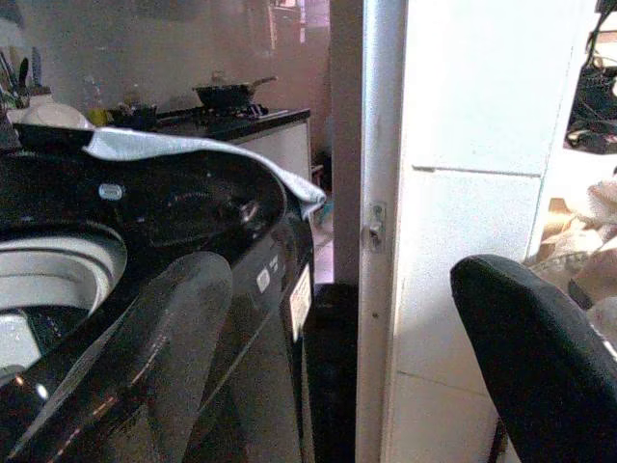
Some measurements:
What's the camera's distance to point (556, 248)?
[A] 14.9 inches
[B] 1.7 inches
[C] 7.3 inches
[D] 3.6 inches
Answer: A
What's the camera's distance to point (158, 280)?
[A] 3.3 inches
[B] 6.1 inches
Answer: A
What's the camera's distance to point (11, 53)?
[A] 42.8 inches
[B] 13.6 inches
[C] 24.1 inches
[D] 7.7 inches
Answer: A
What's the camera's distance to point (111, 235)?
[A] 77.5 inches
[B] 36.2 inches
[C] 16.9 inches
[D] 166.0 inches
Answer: C
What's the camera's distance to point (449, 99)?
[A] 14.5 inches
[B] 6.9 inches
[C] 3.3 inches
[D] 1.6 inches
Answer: A
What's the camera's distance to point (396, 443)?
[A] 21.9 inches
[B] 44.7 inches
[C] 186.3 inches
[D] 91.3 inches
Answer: A
